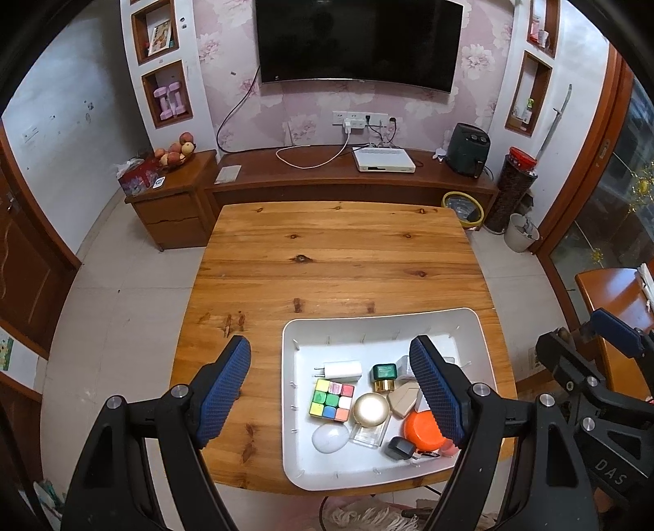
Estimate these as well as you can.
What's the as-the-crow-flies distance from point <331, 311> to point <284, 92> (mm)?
1293mm.
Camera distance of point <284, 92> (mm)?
1124mm.
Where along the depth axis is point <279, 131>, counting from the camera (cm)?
133.4cm.
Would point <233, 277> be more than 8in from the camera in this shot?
Yes.
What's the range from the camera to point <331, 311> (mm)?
457mm.
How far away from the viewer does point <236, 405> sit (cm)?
34.8cm.
